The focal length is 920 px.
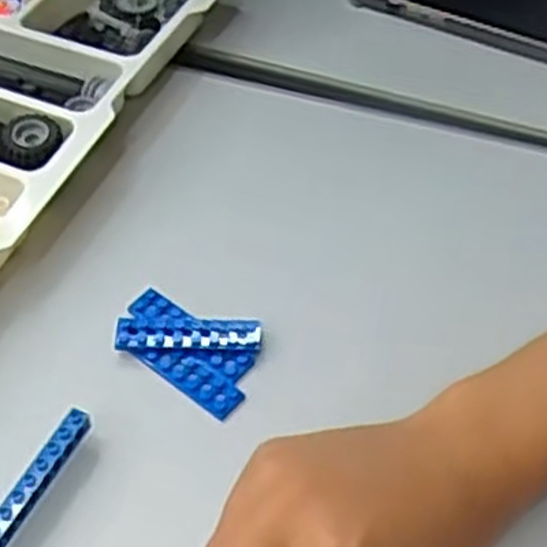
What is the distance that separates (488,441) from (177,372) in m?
0.13

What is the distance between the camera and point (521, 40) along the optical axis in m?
0.54

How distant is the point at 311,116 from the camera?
51.5 cm

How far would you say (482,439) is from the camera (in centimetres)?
33.9

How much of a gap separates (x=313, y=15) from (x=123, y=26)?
12.1 centimetres

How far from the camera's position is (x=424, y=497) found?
1.032 feet

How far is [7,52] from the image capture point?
50.6cm

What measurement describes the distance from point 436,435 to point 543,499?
57 millimetres

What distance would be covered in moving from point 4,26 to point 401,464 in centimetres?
33.2

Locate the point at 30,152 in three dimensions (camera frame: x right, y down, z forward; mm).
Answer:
(-116, -58, 437)

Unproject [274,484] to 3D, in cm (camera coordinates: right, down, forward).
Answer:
(0.0, 7.1, 30.6)

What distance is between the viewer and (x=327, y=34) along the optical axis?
23.03 inches

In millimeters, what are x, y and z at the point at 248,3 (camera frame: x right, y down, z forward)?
(-16, -162, 571)

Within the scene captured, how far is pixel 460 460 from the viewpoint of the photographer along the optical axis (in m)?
0.33

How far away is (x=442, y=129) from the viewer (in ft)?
1.65

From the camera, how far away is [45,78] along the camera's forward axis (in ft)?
1.64

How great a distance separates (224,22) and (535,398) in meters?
0.32
